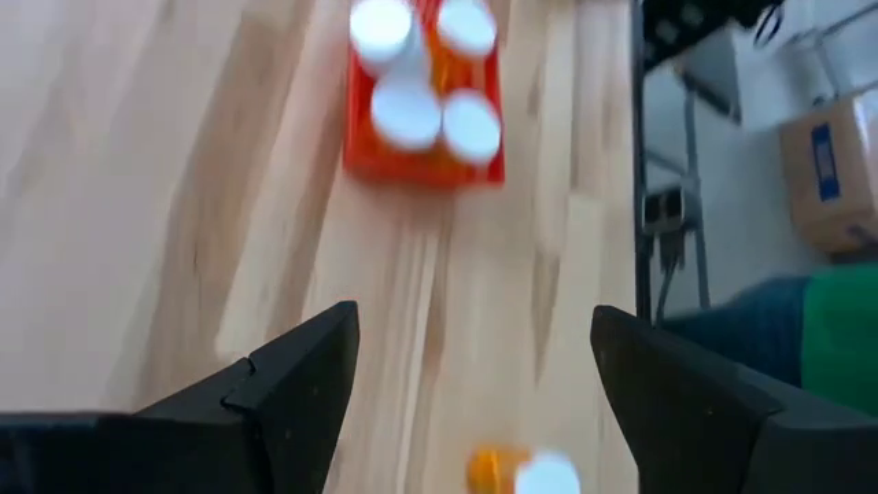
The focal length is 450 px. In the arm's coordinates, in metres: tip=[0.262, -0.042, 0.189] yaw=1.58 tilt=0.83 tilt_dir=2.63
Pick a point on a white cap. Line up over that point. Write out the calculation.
White cap: pixel (471, 121)
Going straight down, the gripper lands at: (305, 377)
Error right in the picture ≈ 0.074 m
Error up in the picture ≈ 0.161 m
Picture right, in the arm's axes = (cos(yaw), sin(yaw)) = (cos(1.58), sin(1.58)) = (-0.009, 1.000)
Picture up, in the arm's axes = (-sin(yaw), cos(yaw)) = (-1.000, -0.009)
Move = error right * picture right + error up * picture up = 0.074 * (-0.009, 1.000) + 0.161 * (-1.000, -0.009) = (-0.162, 0.073) m
New position = tip + move = (0.262, -0.042) + (-0.162, 0.073) = (0.100, 0.031) m
Length of the move = sqrt((-0.162)^2 + 0.073^2) = 0.178 m
Lined up before the move (within 0.02 m)? 0.178 >= 0.02, so no
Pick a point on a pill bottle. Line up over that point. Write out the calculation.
Pill bottle: pixel (508, 471)
Going straight down, the gripper lands at: (305, 377)
Error right in the picture ≈ 0.122 m
Error up in the picture ≈ -0.056 m
Picture right, in the arm's axes = (cos(yaw), sin(yaw)) = (cos(1.58), sin(1.58)) = (-0.009, 1.000)
Picture up, in the arm's axes = (-sin(yaw), cos(yaw)) = (-1.000, -0.009)
Move = error right * picture right + error up * picture up = 0.122 * (-0.009, 1.000) + (-0.056) * (-1.000, -0.009) = (0.055, 0.123) m
New position = tip + move = (0.262, -0.042) + (0.055, 0.123) = (0.317, 0.081) m
Length of the move = sqrt(0.055^2 + 0.123^2) = 0.135 m
Lined up before the move (within 0.02 m)? 0.135 >= 0.02, so no
